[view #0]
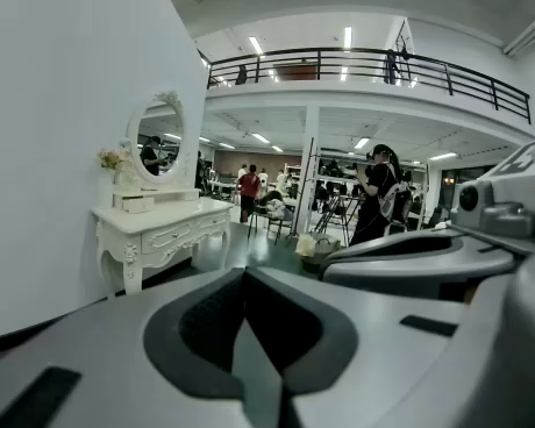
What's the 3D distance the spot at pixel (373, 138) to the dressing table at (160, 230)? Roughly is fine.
~16 ft.
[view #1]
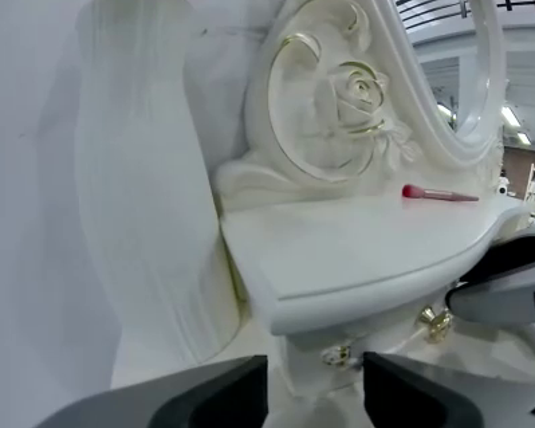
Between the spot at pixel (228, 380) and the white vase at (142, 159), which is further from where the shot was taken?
The white vase at (142, 159).
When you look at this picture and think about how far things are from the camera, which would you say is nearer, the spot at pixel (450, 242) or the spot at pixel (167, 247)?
The spot at pixel (450, 242).
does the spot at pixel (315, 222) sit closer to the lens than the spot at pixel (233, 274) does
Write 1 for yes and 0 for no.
1
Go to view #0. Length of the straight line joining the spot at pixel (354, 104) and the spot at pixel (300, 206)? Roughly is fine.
~6 ft.
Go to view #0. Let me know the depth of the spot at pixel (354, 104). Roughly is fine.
~8 ft.
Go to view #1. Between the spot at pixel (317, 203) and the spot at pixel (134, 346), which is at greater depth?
The spot at pixel (317, 203).
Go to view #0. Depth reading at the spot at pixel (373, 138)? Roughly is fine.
~13 ft.
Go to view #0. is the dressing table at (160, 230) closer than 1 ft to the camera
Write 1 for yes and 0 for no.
0
